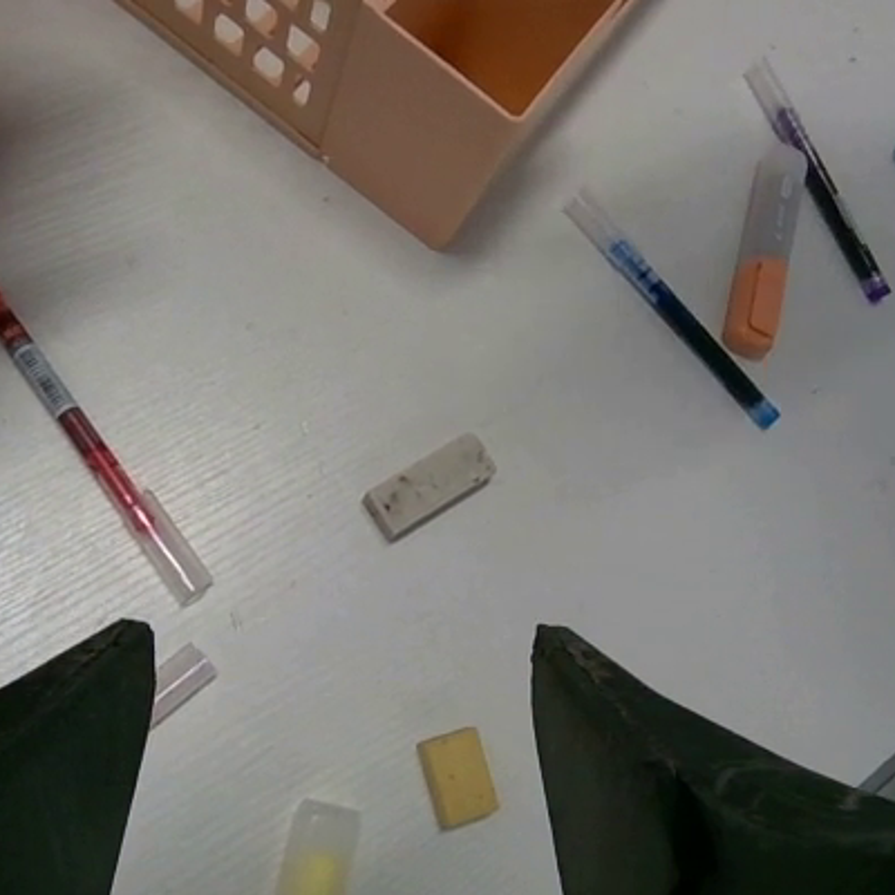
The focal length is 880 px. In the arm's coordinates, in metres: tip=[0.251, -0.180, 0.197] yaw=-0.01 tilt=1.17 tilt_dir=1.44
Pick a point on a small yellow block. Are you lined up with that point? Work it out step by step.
Small yellow block: pixel (455, 761)
Going straight down, the gripper lands at: (221, 719)
Error right in the image ~ 0.087 m
Error up in the image ~ -0.013 m
Image right, in the arm's axes = (cos(yaw), sin(yaw)) = (cos(-0.01), sin(-0.01)) = (1.000, -0.010)
Image up, in the arm's axes = (-sin(yaw), cos(yaw)) = (0.010, 1.000)
Move = error right * image right + error up * image up = 0.087 * (1.000, -0.010) + (-0.013) * (0.010, 1.000) = (0.087, -0.014) m
Goal = tip + move = (0.251, -0.180) + (0.087, -0.014) = (0.338, -0.194) m
Length of the move = sqrt(0.087**2 + (-0.014)**2) = 0.088 m
Lined up (within 0.02 m)? 0.088 >= 0.02, so no
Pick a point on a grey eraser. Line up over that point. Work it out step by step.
Grey eraser: pixel (459, 468)
Going straight down, the gripper lands at: (221, 719)
Error right in the image ~ 0.090 m
Error up in the image ~ 0.103 m
Image right, in the arm's axes = (cos(yaw), sin(yaw)) = (cos(-0.01), sin(-0.01)) = (1.000, -0.010)
Image up, in the arm's axes = (-sin(yaw), cos(yaw)) = (0.010, 1.000)
Move = error right * image right + error up * image up = 0.090 * (1.000, -0.010) + 0.103 * (0.010, 1.000) = (0.091, 0.102) m
Goal = tip + move = (0.251, -0.180) + (0.091, 0.102) = (0.342, -0.078) m
Length of the move = sqrt(0.091**2 + 0.102**2) = 0.137 m
Lined up before the move (within 0.02 m)? 0.137 >= 0.02, so no
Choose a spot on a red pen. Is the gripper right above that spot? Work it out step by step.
Red pen: pixel (186, 576)
Going straight down, the gripper lands at: (221, 719)
Error right in the image ~ -0.017 m
Error up in the image ~ 0.053 m
Image right, in the arm's axes = (cos(yaw), sin(yaw)) = (cos(-0.01), sin(-0.01)) = (1.000, -0.010)
Image up, in the arm's axes = (-sin(yaw), cos(yaw)) = (0.010, 1.000)
Move = error right * image right + error up * image up = -0.017 * (1.000, -0.010) + 0.053 * (0.010, 1.000) = (-0.016, 0.053) m
Goal = tip + move = (0.251, -0.180) + (-0.016, 0.053) = (0.235, -0.127) m
Length of the move = sqrt((-0.016)**2 + 0.053**2) = 0.055 m
Lined up (within 0.02 m)? 0.055 >= 0.02, so no
